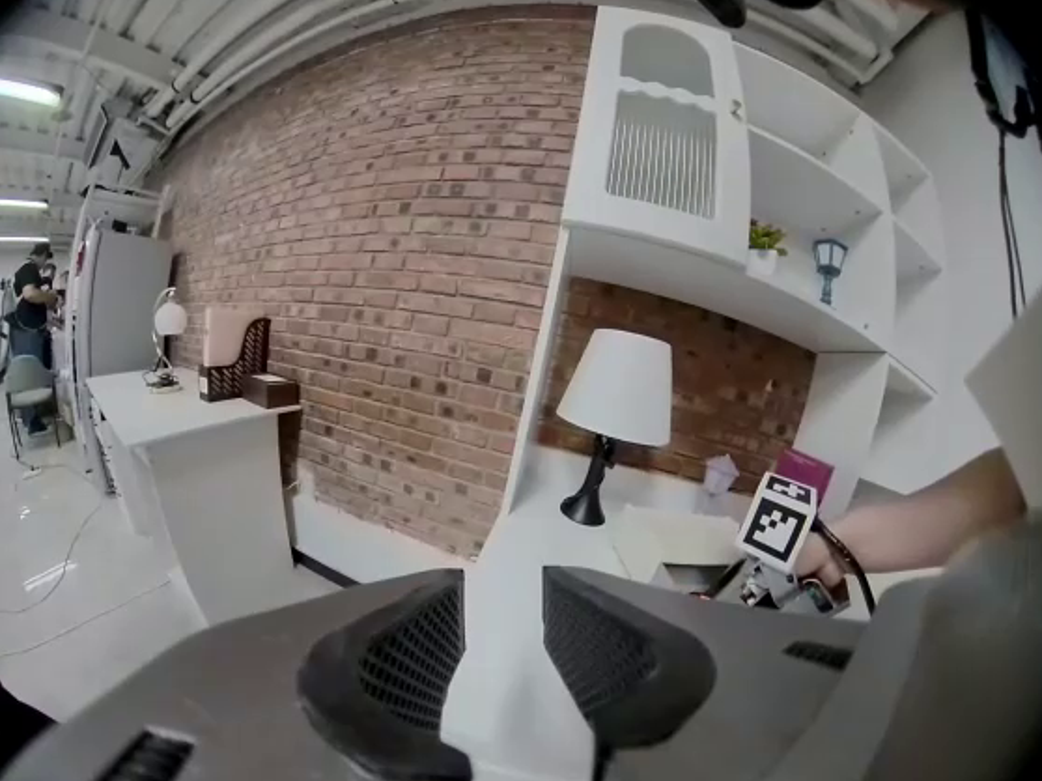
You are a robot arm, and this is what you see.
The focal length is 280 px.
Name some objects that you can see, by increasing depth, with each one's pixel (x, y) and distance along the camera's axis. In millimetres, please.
1. white table lamp: [620, 389], 421 mm
2. dark brown box: [269, 391], 809 mm

